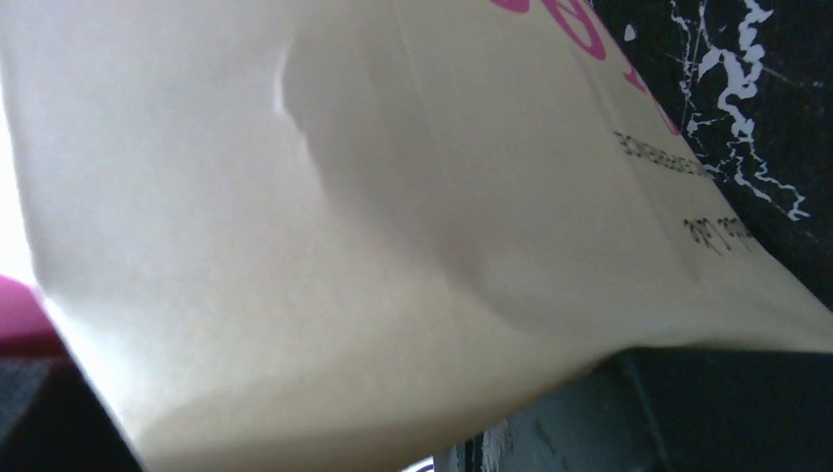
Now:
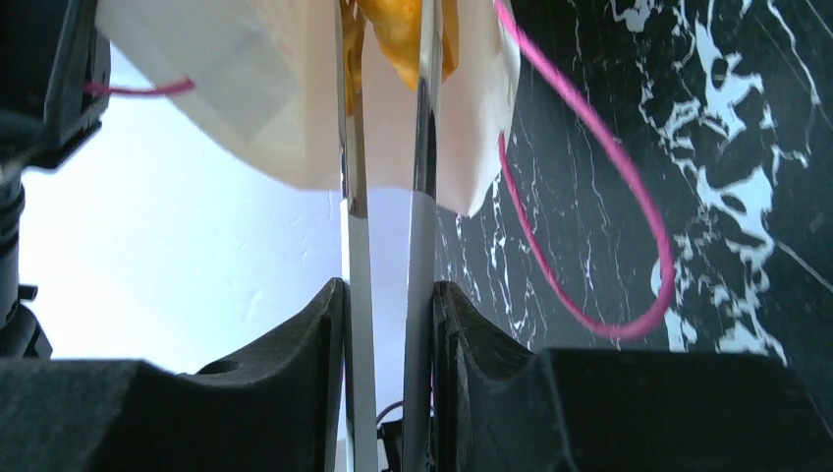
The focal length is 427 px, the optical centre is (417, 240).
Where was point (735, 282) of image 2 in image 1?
moved
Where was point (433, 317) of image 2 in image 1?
moved
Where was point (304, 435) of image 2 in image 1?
on the gripper
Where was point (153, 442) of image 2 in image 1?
on the gripper
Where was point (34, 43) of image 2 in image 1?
out of view
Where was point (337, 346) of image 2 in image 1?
on the gripper
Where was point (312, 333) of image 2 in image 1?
on the gripper
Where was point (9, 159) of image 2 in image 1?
out of view
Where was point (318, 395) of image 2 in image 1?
on the gripper
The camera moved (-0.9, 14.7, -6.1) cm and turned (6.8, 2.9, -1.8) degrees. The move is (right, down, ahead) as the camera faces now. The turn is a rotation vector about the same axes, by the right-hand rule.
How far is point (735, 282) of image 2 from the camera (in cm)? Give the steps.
Same point in image 1: it moved, so can't triangulate
Depth ≈ 14.7 cm
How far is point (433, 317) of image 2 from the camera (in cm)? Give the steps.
Same point in image 1: it moved, so can't triangulate
Depth ≈ 12.6 cm
